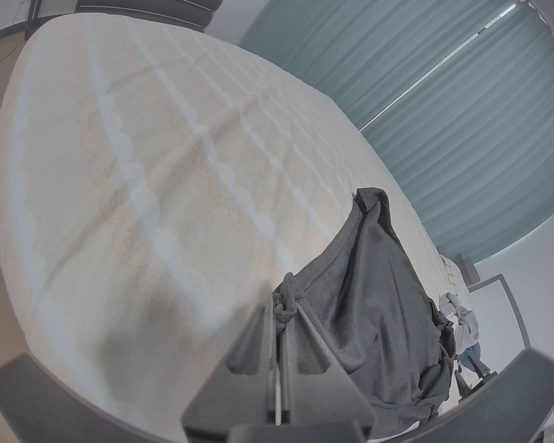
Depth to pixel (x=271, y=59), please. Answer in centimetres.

140.1

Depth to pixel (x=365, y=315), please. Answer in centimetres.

16.2

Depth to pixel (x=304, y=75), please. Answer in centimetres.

134.5

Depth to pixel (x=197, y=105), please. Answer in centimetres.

16.8

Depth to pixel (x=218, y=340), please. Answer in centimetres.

9.1

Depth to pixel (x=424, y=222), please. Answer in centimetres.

134.7

